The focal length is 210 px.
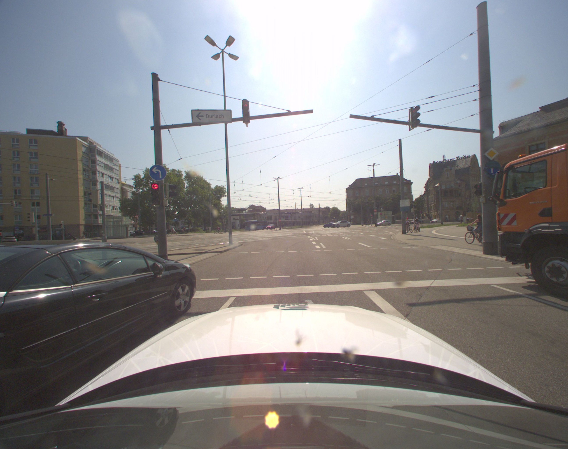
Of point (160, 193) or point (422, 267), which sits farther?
point (160, 193)

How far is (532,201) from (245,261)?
864 cm

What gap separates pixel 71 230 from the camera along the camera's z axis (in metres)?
47.8

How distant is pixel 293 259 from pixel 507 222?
6.69 meters

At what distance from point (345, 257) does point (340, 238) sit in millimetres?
10603

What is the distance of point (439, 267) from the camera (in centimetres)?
714

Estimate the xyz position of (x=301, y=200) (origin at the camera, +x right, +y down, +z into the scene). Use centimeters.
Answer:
(499, -828, 7822)

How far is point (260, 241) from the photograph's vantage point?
1983cm

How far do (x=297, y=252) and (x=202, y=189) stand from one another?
61904 millimetres

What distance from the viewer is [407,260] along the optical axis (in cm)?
842

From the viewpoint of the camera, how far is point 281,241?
1859 centimetres

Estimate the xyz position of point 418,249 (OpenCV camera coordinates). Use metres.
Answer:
(7.21, 1.45, 11.73)

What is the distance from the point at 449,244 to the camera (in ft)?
43.0

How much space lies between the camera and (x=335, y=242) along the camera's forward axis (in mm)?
17303

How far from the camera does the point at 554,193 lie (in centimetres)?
427

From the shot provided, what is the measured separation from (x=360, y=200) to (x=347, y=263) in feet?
248

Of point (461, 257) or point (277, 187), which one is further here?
point (277, 187)

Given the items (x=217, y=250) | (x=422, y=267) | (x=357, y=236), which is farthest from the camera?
(x=357, y=236)

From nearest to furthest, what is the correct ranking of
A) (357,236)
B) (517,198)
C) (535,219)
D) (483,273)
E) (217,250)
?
(535,219) < (517,198) < (483,273) < (217,250) < (357,236)

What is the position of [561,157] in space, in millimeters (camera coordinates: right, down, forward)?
(5382, -1287, 4188)

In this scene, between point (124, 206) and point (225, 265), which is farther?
point (124, 206)

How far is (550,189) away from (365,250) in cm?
793

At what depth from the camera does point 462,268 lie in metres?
6.96
